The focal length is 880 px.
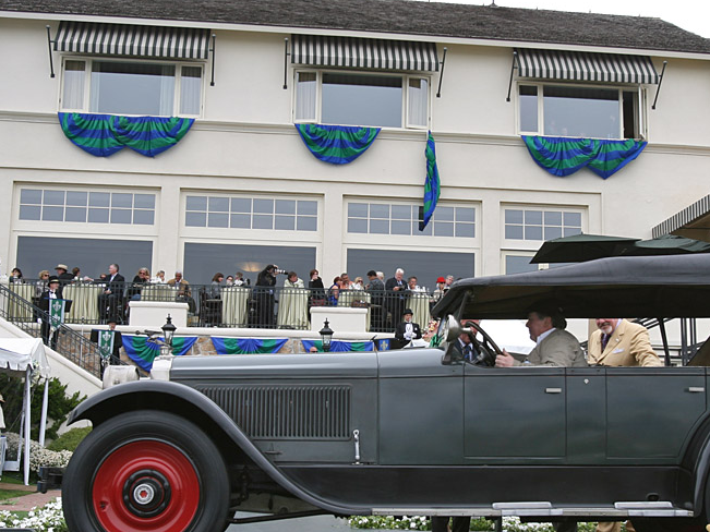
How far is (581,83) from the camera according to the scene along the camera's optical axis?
25166 millimetres

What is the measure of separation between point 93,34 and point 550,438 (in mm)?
21307

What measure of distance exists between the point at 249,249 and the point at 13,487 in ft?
36.1

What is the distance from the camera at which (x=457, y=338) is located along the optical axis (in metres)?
5.82

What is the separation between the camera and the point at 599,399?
226 inches

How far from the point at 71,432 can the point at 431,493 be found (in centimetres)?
1338

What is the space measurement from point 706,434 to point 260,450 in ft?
9.76

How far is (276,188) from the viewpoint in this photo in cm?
2408

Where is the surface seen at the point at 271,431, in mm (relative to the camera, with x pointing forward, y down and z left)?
(5984, 1127, 571)

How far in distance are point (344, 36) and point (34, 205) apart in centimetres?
945

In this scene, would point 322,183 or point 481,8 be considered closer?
point 322,183

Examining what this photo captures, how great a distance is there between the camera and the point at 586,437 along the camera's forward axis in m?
5.72

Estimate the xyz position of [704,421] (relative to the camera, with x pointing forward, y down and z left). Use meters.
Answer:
(5.70, 1.04, -2.33)

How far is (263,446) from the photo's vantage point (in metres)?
5.96

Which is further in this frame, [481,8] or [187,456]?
[481,8]

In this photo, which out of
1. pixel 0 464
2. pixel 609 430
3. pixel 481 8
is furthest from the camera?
pixel 481 8

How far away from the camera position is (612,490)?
569cm

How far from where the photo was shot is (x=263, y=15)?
24.8m

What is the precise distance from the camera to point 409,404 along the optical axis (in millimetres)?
5827

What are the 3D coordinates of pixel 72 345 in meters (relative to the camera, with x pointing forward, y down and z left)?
(19.62, 1.75, 6.19)

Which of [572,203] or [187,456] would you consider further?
[572,203]

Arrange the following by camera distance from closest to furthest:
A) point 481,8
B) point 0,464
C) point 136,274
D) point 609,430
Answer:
point 609,430 → point 0,464 → point 136,274 → point 481,8

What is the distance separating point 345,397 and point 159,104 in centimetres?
2029
